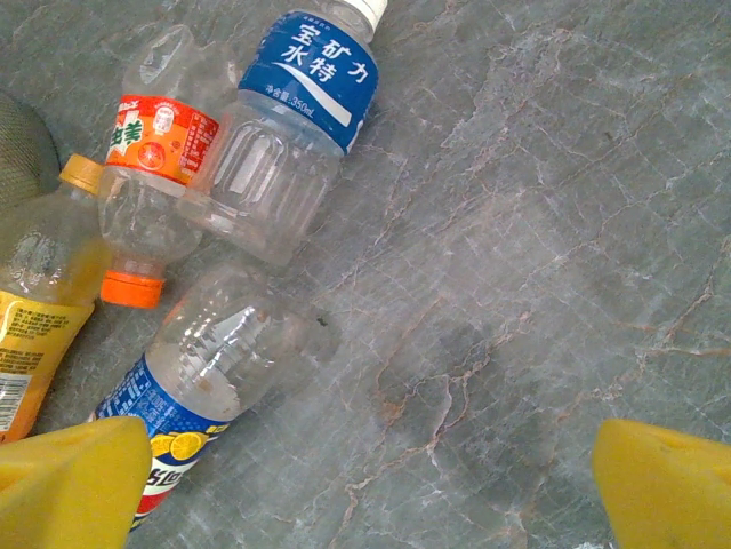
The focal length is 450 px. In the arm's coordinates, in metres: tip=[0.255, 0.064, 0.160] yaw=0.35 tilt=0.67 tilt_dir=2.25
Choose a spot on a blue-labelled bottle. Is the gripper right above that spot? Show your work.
Blue-labelled bottle: pixel (286, 126)
Spot straight below the gripper: (440, 384)
Offset right in the image ~ -0.065 m
Offset up in the image ~ 0.125 m
Image right, in the arm's axes = (cos(yaw), sin(yaw)) = (cos(0.35), sin(0.35)) = (0.939, 0.343)
Image up, in the arm's axes = (-sin(yaw), cos(yaw)) = (-0.343, 0.939)
Move = offset right * image right + offset up * image up = -0.065 * (0.939, 0.343) + 0.125 * (-0.343, 0.939) = (-0.104, 0.095) m
Goal = tip + move = (0.255, 0.064) + (-0.104, 0.095) = (0.151, 0.159) m
Distance to move = sqrt((-0.104)**2 + 0.095**2) = 0.141 m
Lined up (within 0.02 m)? 0.141 >= 0.02, so no
